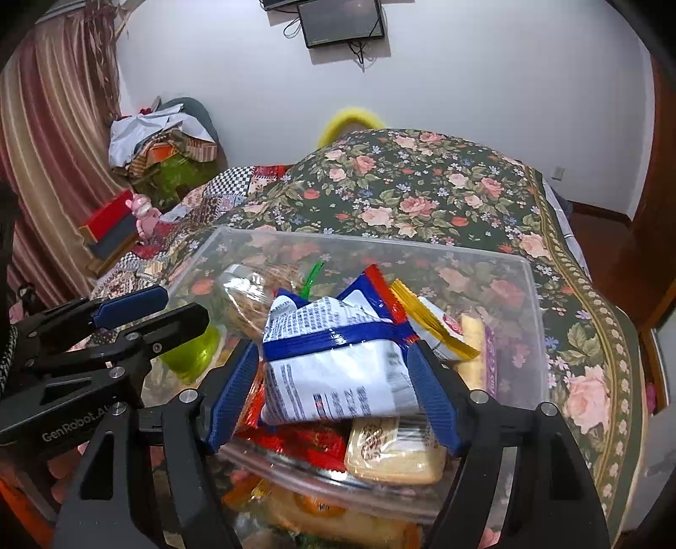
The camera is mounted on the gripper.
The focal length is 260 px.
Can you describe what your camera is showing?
My gripper is at a white and blue packet above a clear plastic container of packaged snacks, with a floral-covered bed behind it in a white-walled room.
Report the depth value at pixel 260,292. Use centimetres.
18.1 centimeters
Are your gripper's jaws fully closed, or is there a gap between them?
Partly open, around a packet
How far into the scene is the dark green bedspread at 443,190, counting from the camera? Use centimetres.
42.6 centimeters
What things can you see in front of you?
Packaged snacks, a clear plastic container, a floral bedspread, a curtain, a pink toy and a wall-mounted screen.
